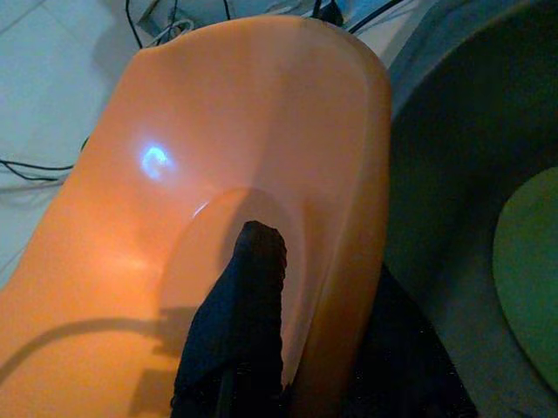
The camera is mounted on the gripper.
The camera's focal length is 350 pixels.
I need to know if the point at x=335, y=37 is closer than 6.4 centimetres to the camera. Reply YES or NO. NO
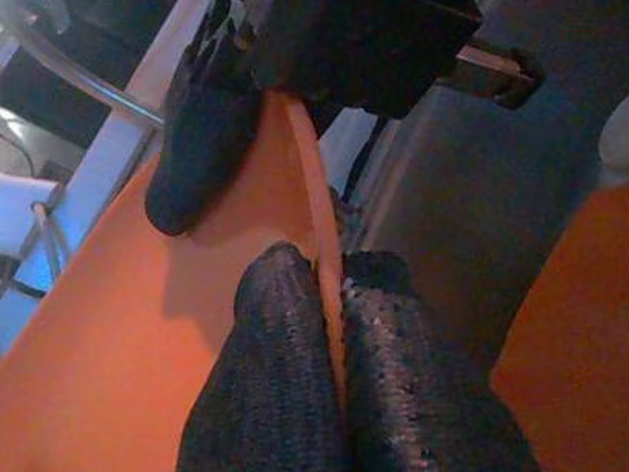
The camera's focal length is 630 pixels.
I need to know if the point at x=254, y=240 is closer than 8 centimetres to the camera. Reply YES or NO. NO
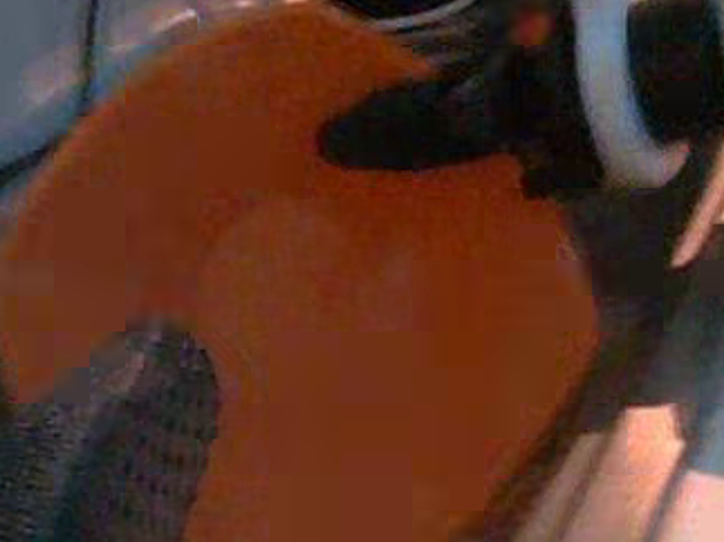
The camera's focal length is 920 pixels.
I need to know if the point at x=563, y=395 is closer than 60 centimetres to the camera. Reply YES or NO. YES
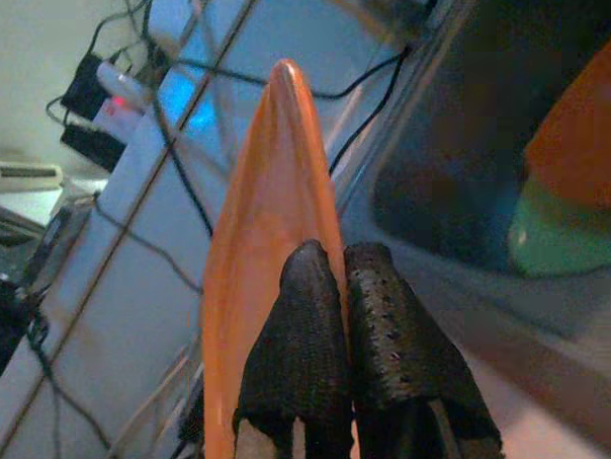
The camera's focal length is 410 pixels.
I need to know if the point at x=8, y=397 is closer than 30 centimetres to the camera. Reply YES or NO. NO
